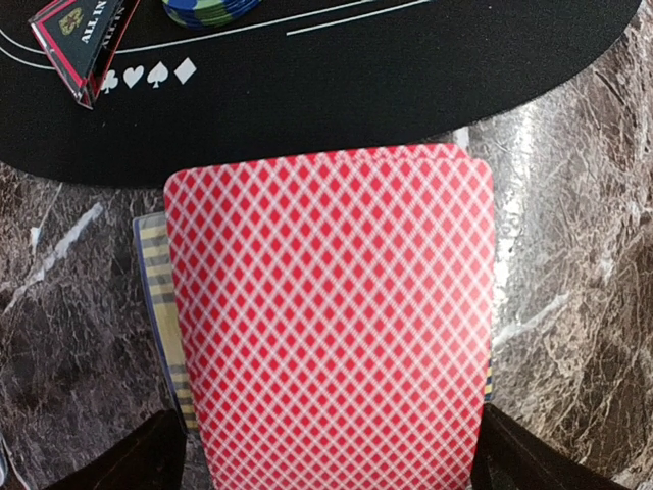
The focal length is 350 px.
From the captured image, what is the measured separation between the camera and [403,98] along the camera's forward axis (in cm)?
9.5

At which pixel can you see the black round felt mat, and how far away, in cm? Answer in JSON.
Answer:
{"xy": [407, 82], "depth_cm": 9.5}

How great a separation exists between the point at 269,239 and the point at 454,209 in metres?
0.04

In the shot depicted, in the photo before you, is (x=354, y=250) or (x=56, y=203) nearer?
(x=354, y=250)

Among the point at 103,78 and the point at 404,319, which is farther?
the point at 103,78

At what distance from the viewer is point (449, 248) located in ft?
0.21

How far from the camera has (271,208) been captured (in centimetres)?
6.7

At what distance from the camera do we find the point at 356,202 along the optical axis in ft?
0.21

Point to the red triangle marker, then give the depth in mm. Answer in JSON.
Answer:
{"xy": [80, 32], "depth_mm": 97}

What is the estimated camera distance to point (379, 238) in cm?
6.5

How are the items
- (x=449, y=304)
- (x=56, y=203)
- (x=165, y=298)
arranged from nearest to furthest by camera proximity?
(x=449, y=304) → (x=165, y=298) → (x=56, y=203)

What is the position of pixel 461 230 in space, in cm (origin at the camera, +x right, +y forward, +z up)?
(2.8, 6.4, 0.3)

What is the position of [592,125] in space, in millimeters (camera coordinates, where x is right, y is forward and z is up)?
(97, 91, 43)

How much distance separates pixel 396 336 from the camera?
2.61 inches

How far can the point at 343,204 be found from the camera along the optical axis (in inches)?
2.57

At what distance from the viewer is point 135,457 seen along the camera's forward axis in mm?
64

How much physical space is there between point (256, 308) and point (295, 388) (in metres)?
0.02

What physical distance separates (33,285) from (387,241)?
144mm

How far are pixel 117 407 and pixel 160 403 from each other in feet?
0.07
